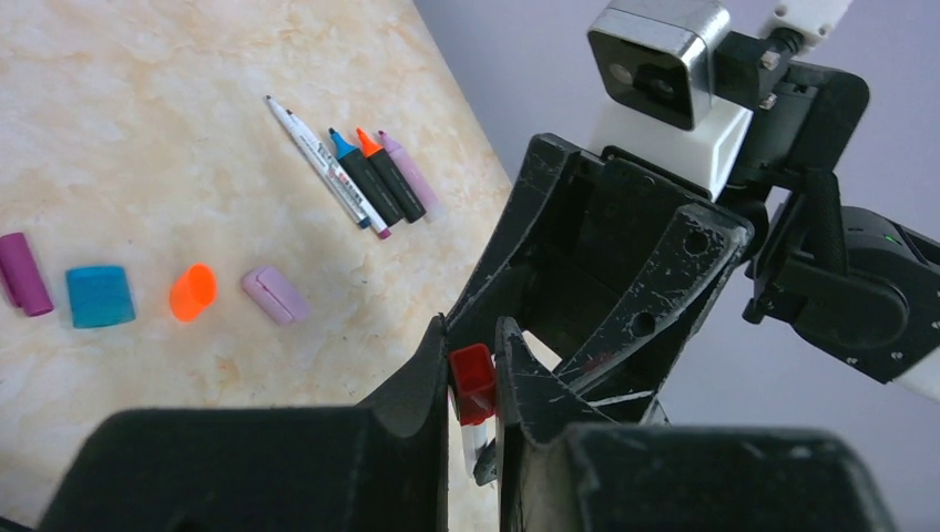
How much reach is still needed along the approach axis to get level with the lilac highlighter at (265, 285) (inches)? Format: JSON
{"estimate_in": 4.4}
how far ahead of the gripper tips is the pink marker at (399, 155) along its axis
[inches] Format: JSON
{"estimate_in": 11.8}
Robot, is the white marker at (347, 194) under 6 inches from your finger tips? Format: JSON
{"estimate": false}
